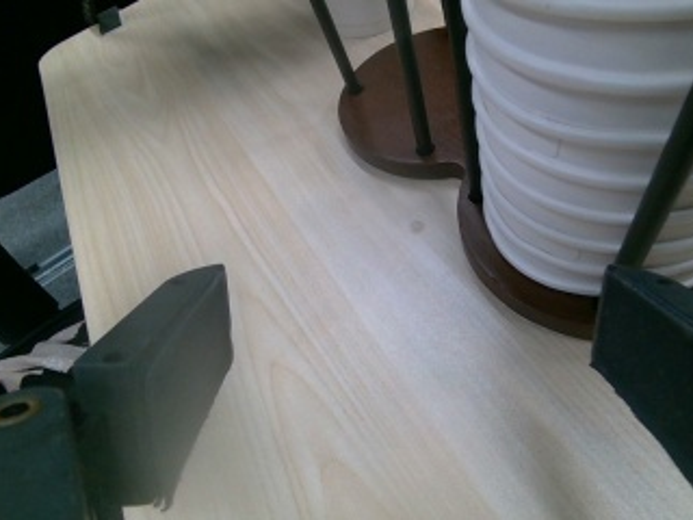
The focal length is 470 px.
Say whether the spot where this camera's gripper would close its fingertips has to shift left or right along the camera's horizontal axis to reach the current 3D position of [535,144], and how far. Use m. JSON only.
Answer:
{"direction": "right", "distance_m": 0.033}

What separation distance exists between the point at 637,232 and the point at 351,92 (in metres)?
0.172

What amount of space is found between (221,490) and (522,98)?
15.4cm

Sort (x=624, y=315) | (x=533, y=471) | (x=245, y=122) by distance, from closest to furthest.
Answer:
1. (x=624, y=315)
2. (x=533, y=471)
3. (x=245, y=122)

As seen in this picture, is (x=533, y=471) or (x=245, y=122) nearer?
(x=533, y=471)

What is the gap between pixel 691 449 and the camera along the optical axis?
70mm

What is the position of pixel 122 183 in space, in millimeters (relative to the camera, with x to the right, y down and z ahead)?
(-132, -46, 284)

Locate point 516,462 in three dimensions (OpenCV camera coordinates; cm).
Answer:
(5.1, 6.1, 13.9)

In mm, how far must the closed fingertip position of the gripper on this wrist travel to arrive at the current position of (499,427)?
65

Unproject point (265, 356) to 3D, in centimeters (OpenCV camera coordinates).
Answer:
(-3.2, 3.8, 18.7)

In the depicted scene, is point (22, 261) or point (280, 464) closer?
point (280, 464)

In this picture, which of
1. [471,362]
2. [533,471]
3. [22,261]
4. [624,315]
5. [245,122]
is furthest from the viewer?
[22,261]

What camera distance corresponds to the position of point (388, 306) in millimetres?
182

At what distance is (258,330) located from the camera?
195mm

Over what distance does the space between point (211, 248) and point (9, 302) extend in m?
0.360

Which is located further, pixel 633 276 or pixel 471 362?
pixel 471 362

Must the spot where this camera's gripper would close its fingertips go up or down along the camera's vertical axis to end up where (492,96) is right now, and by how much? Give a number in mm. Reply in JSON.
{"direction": "up", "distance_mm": 50}

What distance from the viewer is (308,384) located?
0.175m

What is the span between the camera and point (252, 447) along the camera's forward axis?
0.550 ft

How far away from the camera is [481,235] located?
0.177 m

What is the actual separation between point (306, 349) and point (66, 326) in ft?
1.104

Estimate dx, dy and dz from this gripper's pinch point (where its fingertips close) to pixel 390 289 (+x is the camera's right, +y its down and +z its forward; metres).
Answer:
(0.004, 0.003, 0.075)

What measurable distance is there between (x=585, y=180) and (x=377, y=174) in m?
0.124

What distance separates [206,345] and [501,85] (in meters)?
0.090

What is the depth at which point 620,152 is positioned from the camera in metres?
0.101

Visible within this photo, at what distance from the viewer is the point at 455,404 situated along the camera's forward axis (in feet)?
0.505

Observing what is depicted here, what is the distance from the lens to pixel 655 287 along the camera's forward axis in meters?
0.082
